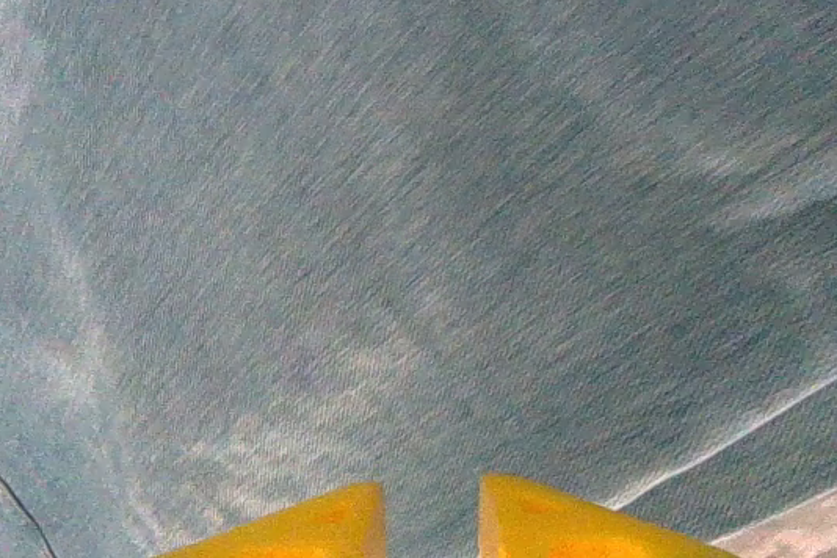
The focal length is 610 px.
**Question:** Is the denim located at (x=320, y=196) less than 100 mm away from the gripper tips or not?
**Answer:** yes

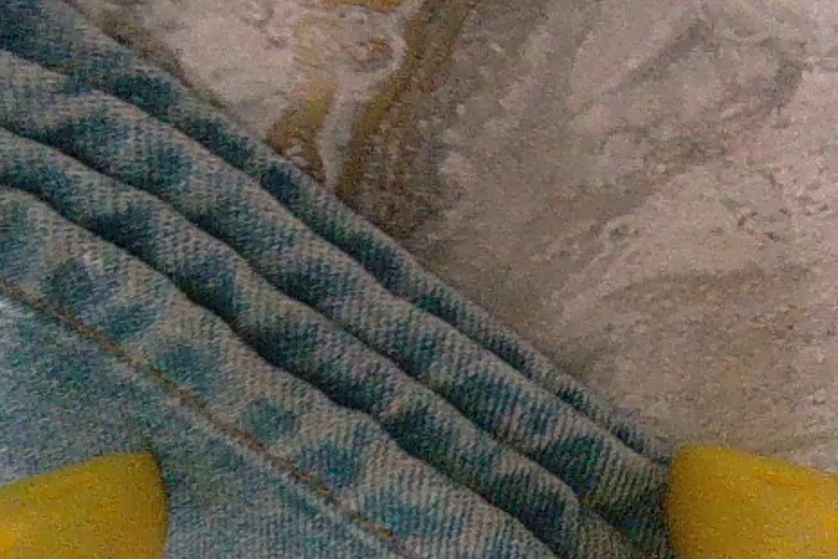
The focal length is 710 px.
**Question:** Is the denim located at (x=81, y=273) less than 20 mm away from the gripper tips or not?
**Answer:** no

